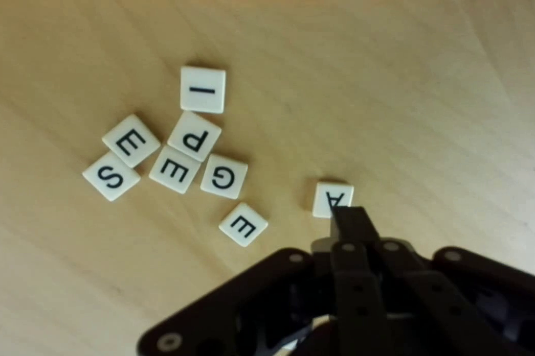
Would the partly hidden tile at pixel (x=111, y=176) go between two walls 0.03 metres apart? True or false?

True

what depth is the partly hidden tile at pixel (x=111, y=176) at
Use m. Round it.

0.17 metres

